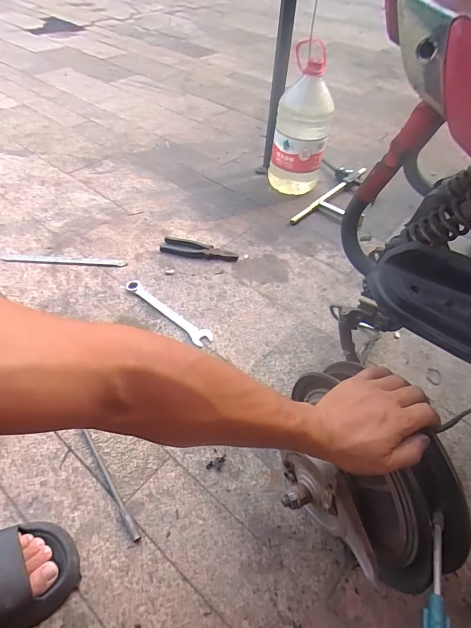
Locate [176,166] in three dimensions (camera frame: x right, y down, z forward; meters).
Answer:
(-0.199, -0.498, 1.250)

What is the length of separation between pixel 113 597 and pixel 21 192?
39.94 inches

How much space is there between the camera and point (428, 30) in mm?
329

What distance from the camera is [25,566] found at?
18.29 inches

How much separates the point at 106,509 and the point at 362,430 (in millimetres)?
409

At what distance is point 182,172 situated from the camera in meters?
1.224

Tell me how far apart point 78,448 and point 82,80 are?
1684mm

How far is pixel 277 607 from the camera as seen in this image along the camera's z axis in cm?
48.7

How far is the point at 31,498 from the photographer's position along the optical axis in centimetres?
55.4

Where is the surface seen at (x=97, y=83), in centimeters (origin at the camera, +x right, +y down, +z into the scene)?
(-58.8, -98.3, 158.4)

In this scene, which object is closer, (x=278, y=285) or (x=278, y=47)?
(x=278, y=285)

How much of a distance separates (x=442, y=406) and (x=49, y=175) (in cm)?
119.0

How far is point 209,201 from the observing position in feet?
3.618

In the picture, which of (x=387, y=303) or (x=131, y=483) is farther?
(x=131, y=483)

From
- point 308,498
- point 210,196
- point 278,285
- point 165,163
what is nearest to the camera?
point 308,498

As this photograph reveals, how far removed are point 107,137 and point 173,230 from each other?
58.0 cm

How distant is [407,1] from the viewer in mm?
327

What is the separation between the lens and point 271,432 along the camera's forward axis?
0.323 meters

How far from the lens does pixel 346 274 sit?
0.934m

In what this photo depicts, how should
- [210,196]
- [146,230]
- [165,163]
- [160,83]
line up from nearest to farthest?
1. [146,230]
2. [210,196]
3. [165,163]
4. [160,83]

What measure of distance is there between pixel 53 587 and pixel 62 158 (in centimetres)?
114.8

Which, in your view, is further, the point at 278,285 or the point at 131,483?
the point at 278,285

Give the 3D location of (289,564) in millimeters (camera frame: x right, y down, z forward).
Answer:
(76, 349, 519)
